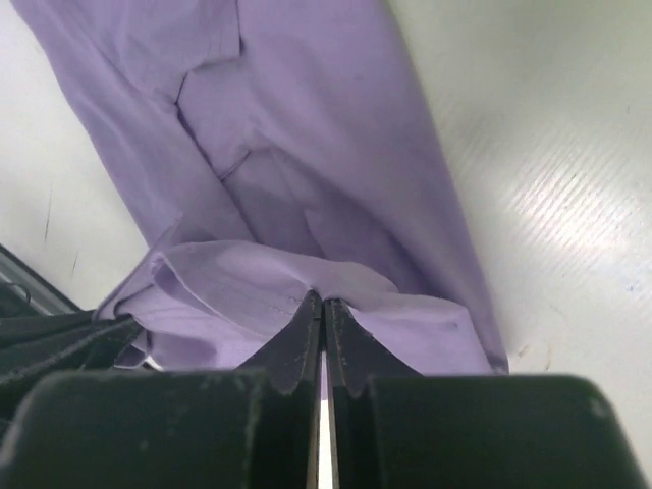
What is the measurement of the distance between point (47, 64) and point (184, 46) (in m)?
0.134

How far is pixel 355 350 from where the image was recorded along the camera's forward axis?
0.285 feet

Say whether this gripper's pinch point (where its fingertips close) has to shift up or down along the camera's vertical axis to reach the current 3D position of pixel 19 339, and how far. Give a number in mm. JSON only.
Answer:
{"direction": "down", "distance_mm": 28}

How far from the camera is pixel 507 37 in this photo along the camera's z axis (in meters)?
0.197

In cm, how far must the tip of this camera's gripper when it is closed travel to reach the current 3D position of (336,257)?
11.4

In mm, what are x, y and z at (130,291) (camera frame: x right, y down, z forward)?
(-118, 26, 235)

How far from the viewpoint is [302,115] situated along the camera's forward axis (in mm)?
247

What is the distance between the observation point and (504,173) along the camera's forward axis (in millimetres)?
217

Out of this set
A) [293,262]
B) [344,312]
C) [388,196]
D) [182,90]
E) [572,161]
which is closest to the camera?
[344,312]

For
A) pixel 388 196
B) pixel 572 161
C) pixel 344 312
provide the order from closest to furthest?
pixel 344 312
pixel 572 161
pixel 388 196

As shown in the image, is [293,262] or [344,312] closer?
[344,312]

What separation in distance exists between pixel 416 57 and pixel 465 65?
0.087 ft

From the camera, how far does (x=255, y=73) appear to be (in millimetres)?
250

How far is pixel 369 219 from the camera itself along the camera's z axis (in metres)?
0.249

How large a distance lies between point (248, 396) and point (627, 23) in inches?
9.26

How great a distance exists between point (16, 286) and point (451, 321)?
1.488ft

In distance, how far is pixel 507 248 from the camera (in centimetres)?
22.8

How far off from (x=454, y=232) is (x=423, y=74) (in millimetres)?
91

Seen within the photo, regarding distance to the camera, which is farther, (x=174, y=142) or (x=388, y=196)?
(x=174, y=142)

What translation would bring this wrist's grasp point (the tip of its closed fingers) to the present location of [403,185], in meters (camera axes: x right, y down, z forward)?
(0.047, -0.055, 0.088)

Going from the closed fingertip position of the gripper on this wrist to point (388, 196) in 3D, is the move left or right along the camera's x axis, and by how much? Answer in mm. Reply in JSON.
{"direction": "right", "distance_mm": 38}

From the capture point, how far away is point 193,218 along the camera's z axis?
287 mm

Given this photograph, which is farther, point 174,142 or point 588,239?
point 174,142

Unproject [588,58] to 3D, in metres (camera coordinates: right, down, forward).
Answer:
(0.125, -0.091, 0.188)

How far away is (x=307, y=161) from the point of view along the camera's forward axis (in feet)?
0.825

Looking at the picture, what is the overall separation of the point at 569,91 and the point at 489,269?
0.102 metres

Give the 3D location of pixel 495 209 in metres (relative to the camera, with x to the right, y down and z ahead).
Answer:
(0.095, -0.022, 0.224)
